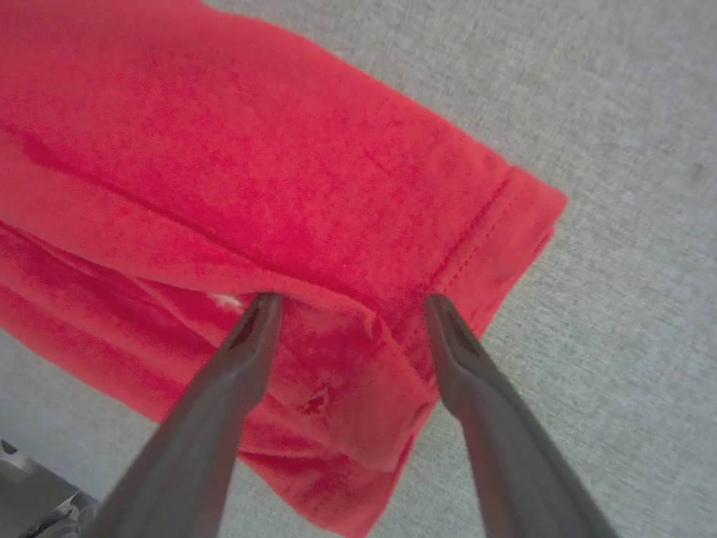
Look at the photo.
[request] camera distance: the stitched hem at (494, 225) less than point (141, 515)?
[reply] Nope
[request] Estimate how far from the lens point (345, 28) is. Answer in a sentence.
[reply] Point (345, 28) appears at a camera distance of 11.3 centimeters.
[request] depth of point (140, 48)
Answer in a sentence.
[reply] Point (140, 48) has a depth from the camera of 11.0 centimeters.
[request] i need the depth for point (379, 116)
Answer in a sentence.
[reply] Looking through the camera, point (379, 116) is about 10.8 centimeters away.
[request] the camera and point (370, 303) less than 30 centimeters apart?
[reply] Yep
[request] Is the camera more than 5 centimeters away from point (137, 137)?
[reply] Yep
